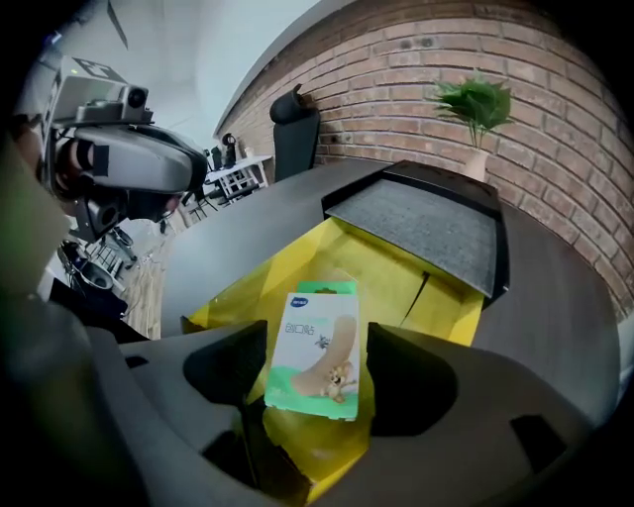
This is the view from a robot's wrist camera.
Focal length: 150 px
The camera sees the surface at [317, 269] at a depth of 7.7in.
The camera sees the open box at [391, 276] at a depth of 6.7in.
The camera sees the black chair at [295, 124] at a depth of 25.9in.
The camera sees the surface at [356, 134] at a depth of 22.3in.
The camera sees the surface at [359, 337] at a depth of 4.9in.
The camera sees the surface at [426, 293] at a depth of 5.7in.
